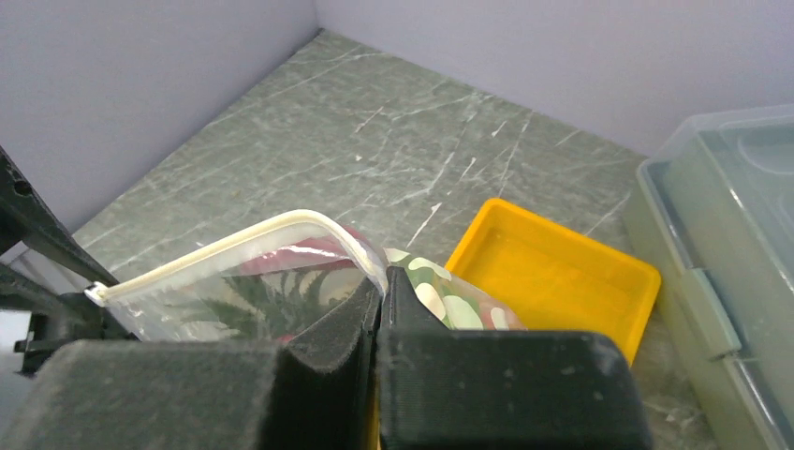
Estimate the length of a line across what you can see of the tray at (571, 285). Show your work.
Real size ≈ 24.6 cm
Edges: (461, 240), (646, 321)
Size in the image = √((646 − 461)² + (321 − 240)²) = 202 px
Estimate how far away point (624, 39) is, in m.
0.589
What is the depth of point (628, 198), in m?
0.652
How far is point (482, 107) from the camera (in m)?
0.784
